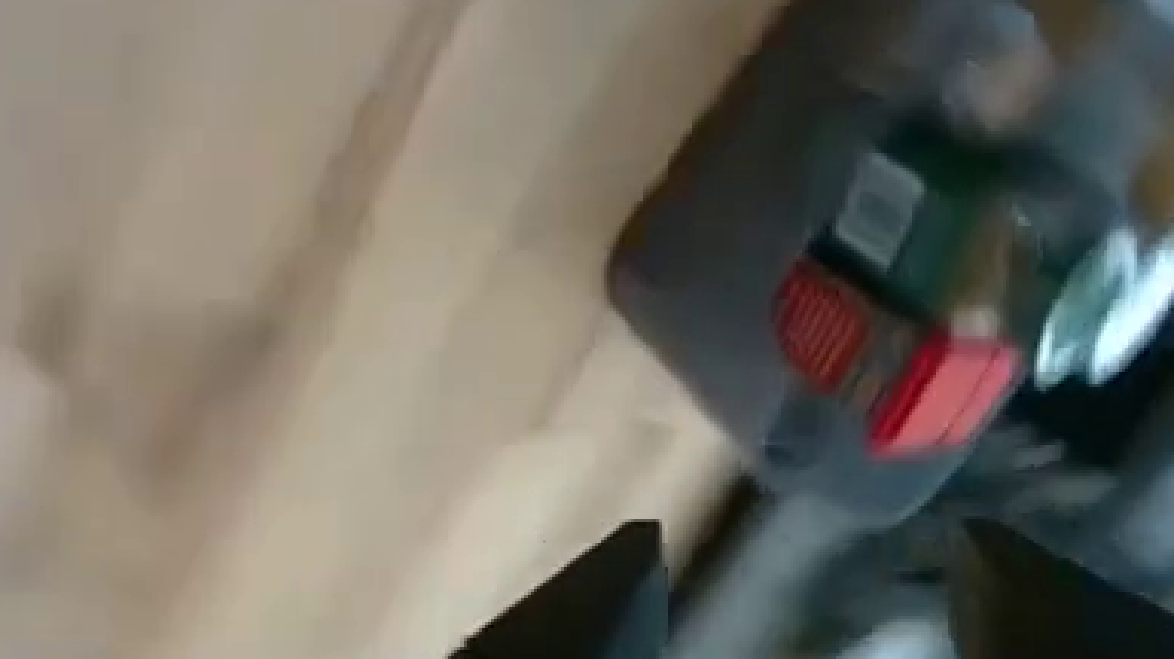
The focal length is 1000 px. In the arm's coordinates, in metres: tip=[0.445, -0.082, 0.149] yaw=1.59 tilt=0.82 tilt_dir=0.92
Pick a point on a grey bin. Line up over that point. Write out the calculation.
Grey bin: pixel (894, 346)
Where the gripper would land: (257, 27)
Gap right in the image ≈ 0.131 m
Gap up in the image ≈ -0.120 m
Image right, in the arm's axes = (cos(yaw), sin(yaw)) = (cos(1.59), sin(1.59)) = (-0.019, 1.000)
Image up, in the arm's axes = (-sin(yaw), cos(yaw)) = (-1.000, -0.019)
Move = gap right × image right + gap up × image up = 0.131 × (-0.019, 1.000) + (-0.120) × (-1.000, -0.019) = (0.118, 0.133) m
New position = tip + move = (0.445, -0.082) + (0.118, 0.133) = (0.563, 0.051) m
Distance to move = √(0.118² + 0.133²) = 0.178 m
Already lined up (within 0.02 m)? 0.178 ≥ 0.02, so no
